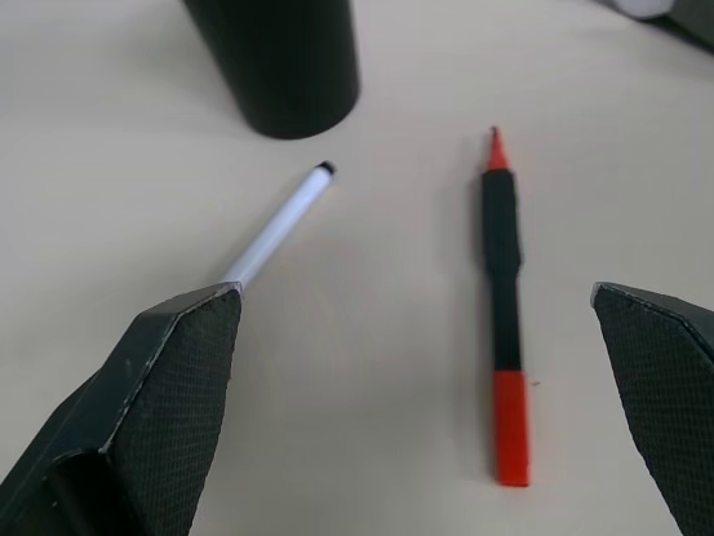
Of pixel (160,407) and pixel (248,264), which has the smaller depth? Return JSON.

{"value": "pixel (160,407)"}

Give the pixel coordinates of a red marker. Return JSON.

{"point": [505, 319]}

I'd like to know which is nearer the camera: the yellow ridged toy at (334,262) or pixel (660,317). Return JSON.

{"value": null}

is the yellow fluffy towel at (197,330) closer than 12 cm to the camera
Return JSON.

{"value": null}

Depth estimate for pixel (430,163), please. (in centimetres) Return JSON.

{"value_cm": 21.6}

